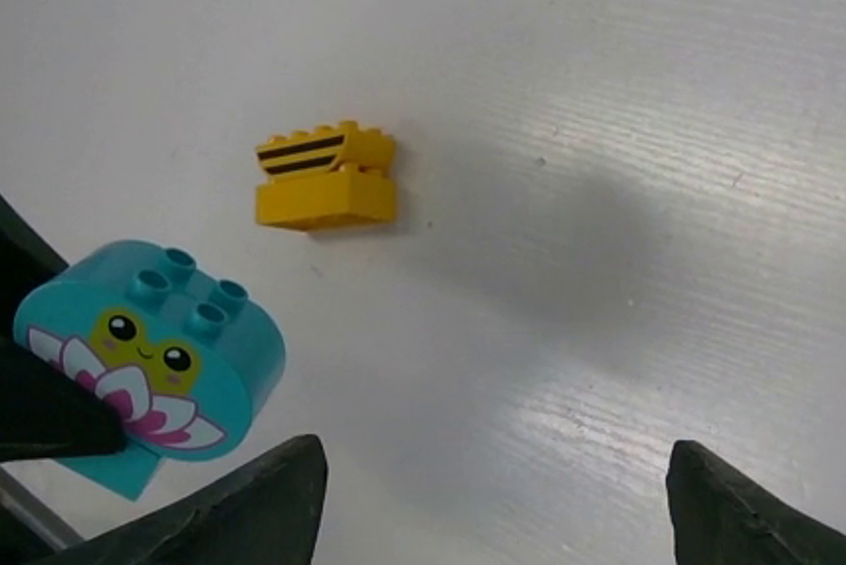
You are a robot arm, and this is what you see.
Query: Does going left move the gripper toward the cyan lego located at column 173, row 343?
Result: yes
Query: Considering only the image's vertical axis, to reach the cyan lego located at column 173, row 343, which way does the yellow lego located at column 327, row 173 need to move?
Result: down
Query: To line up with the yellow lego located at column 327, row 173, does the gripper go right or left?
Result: left
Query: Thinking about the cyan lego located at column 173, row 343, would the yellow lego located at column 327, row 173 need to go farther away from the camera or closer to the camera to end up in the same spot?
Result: closer
